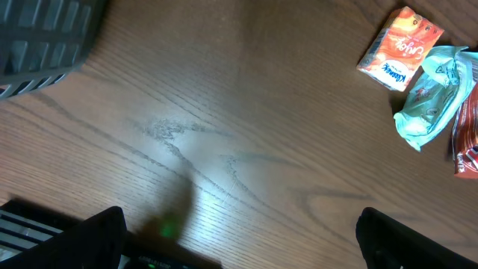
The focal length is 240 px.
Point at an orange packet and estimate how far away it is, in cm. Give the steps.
Location: (408, 36)
Edges: (378, 35), (420, 62)
Size in pixels = sqrt((420 - 378)**2 + (62 - 35)**2) = 50 px
Actual size ~ 5.3 cm
Depth = focal length * actual size / size in pixels = 240 * 5.3 / 50 = 25.4 cm
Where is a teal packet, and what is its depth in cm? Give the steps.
Location: (442, 89)
Edges: (416, 83), (458, 108)
Size in pixels = sqrt((458 - 416)**2 + (108 - 83)**2) = 49 px
Actual size ~ 5.2 cm
Depth = focal length * actual size / size in pixels = 240 * 5.2 / 49 = 25.5 cm
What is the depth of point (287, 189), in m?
0.332
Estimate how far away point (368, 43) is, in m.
0.281
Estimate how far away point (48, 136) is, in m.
0.301
